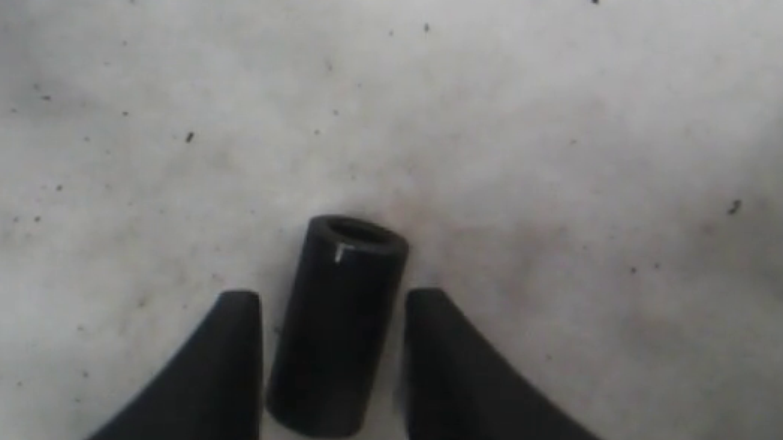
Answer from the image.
<question>The black sleeve at <337, 330> — depth? Tell me briefly.</question>
<answer>Looking through the camera, the black sleeve at <337, 330> is about 12.0 centimeters away.</answer>
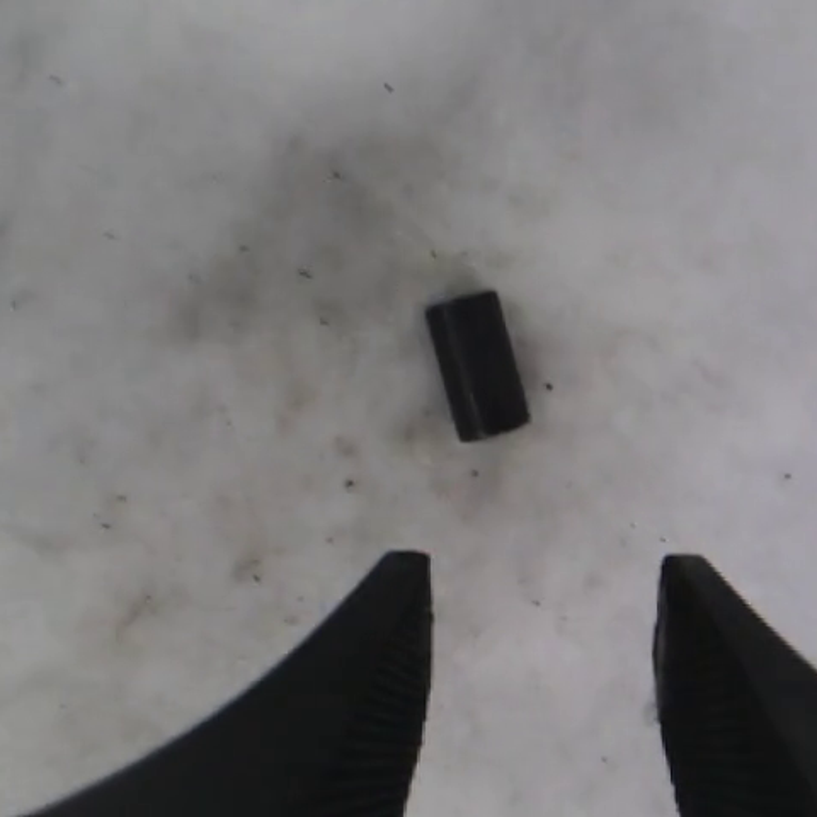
<question>The sleeve at <477, 365> — depth? Tell me briefly.</question>
<answer>Looking through the camera, the sleeve at <477, 365> is about 19.7 centimeters away.</answer>
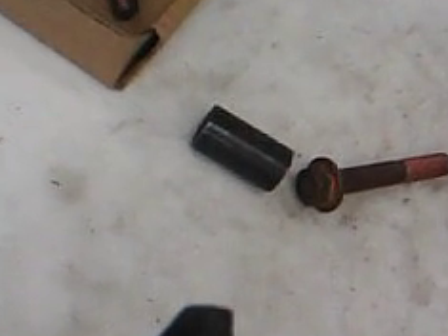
<question>The short black sleeve at <243, 149> — depth? Tell me briefly.</question>
<answer>Looking through the camera, the short black sleeve at <243, 149> is about 33.0 centimeters away.</answer>
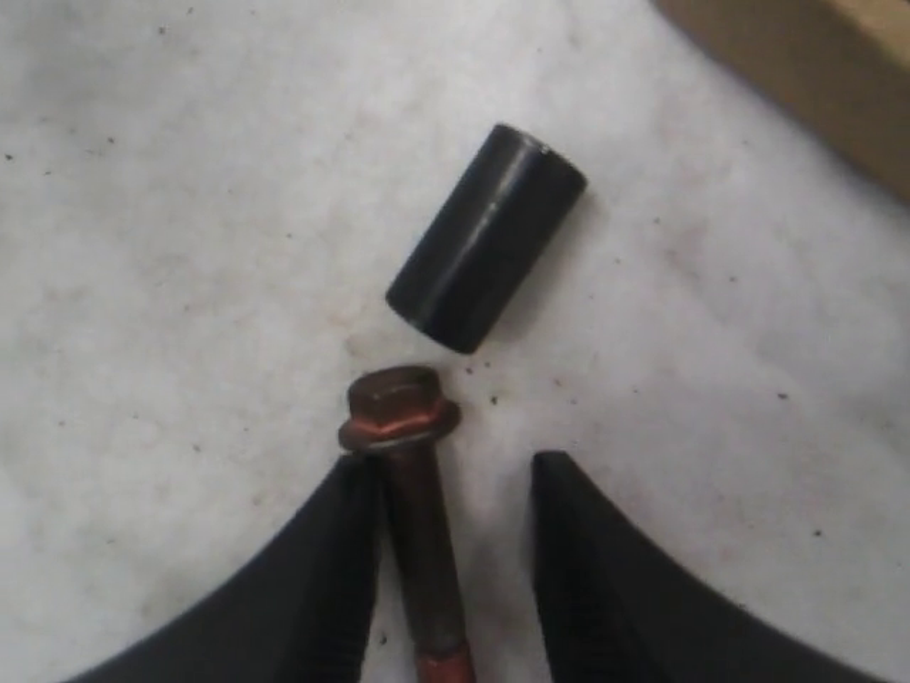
<question>The rusty bolt at <401, 424> — depth? Tell me briefly.</question>
<answer>Looking through the camera, the rusty bolt at <401, 424> is about 10.8 centimeters away.</answer>
